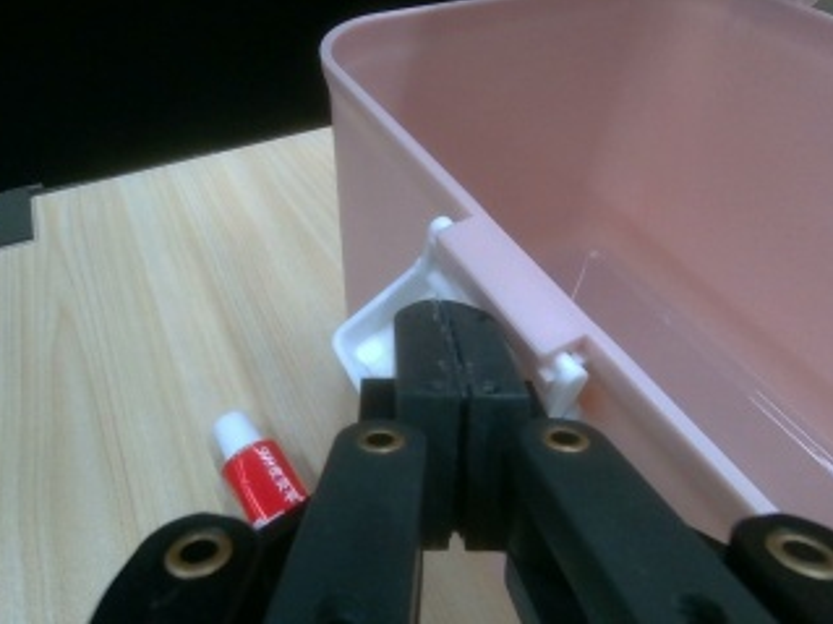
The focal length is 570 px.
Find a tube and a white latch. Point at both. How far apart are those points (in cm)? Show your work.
Tube: pixel (259, 473), depth ~ 18.4 cm
White latch: pixel (366, 345), depth ~ 9.9 cm
Difference in the image plane ~ 6.0 cm
Depth difference = 18.4 - 9.9 = 8.5 cm
Distance = sqrt(difference in the image plane**2 + depth difference**2) = sqrt(6.0**2 + 8.5**2) = 10.4 cm
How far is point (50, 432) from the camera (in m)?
0.215
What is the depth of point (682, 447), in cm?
7.7
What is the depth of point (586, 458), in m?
0.065
